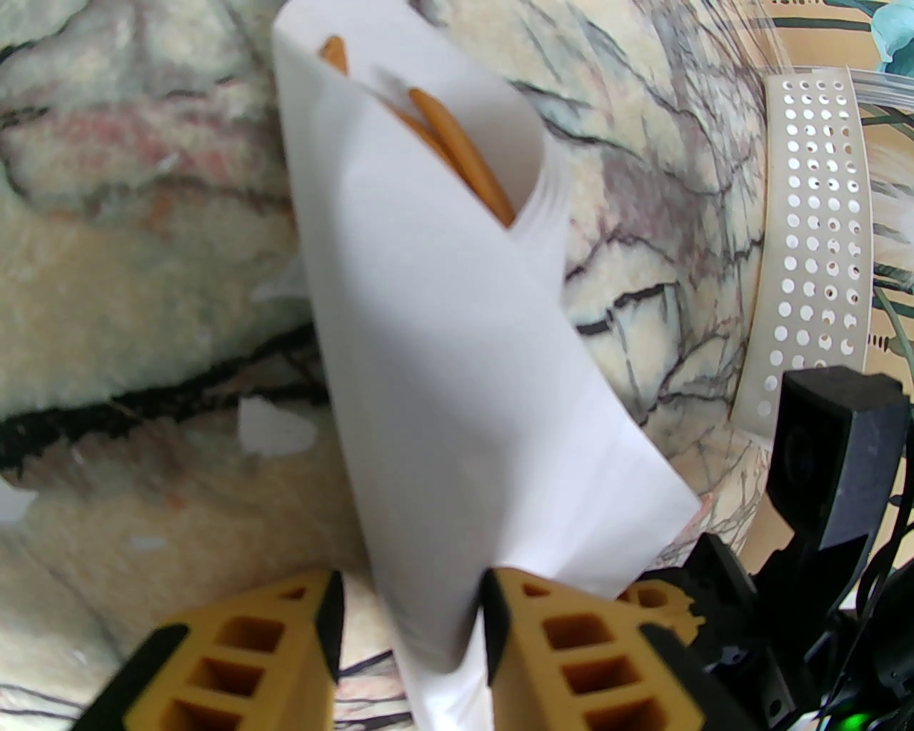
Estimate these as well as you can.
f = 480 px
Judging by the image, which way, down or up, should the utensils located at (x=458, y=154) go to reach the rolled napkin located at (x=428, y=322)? down
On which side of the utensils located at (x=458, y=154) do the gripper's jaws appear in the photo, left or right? left
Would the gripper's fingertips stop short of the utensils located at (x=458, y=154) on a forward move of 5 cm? no
